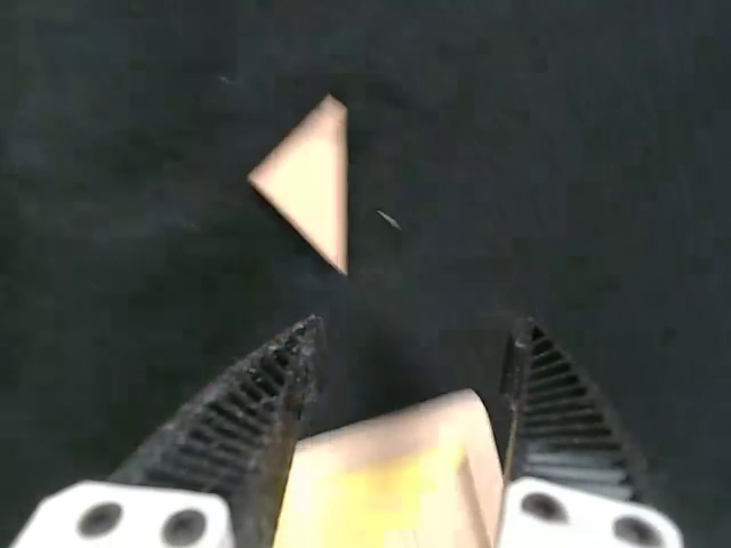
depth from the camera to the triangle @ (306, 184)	15.0 cm.
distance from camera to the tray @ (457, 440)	16.3 cm.
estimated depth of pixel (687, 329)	17.4 cm.
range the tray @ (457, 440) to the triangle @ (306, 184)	9.2 cm.
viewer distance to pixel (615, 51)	15.6 cm.
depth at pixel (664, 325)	17.2 cm.
